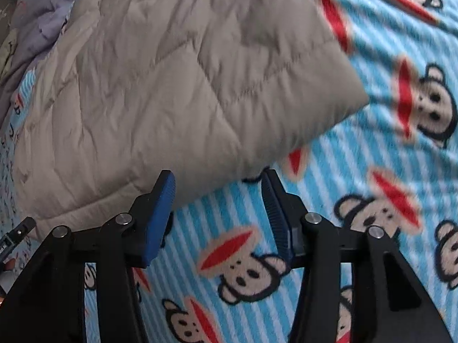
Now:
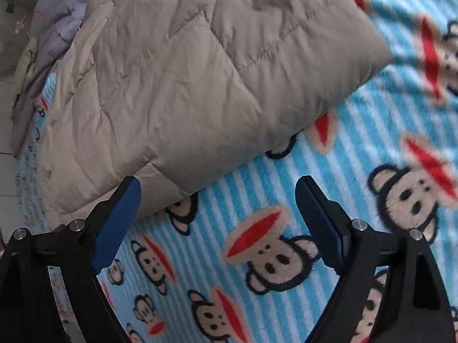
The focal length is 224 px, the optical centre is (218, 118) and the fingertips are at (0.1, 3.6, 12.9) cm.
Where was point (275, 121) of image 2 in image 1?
[252, 155]
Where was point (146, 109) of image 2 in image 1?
[130, 132]
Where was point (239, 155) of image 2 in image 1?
[217, 182]
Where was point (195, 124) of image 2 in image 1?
[178, 152]
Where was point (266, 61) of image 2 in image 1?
[248, 99]
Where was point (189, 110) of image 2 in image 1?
[172, 139]
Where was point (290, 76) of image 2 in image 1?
[271, 116]
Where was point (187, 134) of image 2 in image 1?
[169, 161]
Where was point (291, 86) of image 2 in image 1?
[271, 126]
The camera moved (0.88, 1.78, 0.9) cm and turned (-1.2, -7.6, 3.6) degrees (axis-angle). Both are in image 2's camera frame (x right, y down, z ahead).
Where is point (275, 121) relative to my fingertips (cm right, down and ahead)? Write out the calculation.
In image 1: (252, 155)
Lens distortion: small
With the camera's turn undone = (252, 155) rotated by (1.2, 7.6, -3.6) degrees = (285, 148)
Shift in y = 148 - 121 = 27 px
Pixels from centre = 148 - 118 = 30 px
Depth = (focal length · move down - pixels from centre · move ahead) / shift = (224 · 1.78 - 30 · 0.9) / 27 = (398.72 - 27) / 27 = 371.72 / 27 = 13.8 cm
Right of the camera = (x - centre x) · depth / focal length = (275 - 218) · 13.8 / 224 = 3.5 cm
Down from the camera = (y - centre y) · depth / focal length = (121 - 118) · 13.8 / 224 = 0.2 cm
From the fingertips = (right, down, depth) - fingertips = (3.5, 0.2, 13.8) - (0.1, 3.6, 12.9) = (3.4, -3.4, 0.9) cm
Between the fingers? no
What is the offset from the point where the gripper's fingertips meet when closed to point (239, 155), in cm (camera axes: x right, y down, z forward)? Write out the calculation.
In image 1: (217, 182)
Lens distortion: small
With the camera's turn undone = (217, 182) rotated by (1.2, 7.6, -3.6) degrees = (251, 177)
Shift in y = 177 - 155 = 22 px
Pixels from centre = 177 - 118 = 59 px
Depth = (focal length · move down - pixels from centre · move ahead) / shift = (224 · 1.78 - 59 · 0.9) / 22 = (398.72 - 53.1) / 22 = 345.62 / 22 = 15.7 cm
Right of the camera = (x - centre x) · depth / focal length = (239 - 218) · 15.7 / 224 = 1.5 cm
Down from the camera = (y - centre y) · depth / focal length = (155 - 118) · 15.7 / 224 = 2.6 cm
From the fingertips = (right, down, depth) - fingertips = (1.5, 2.6, 15.7) - (0.1, 3.6, 12.9) = (1.4, -1.0, 2.8) cm
Between the fingers? no
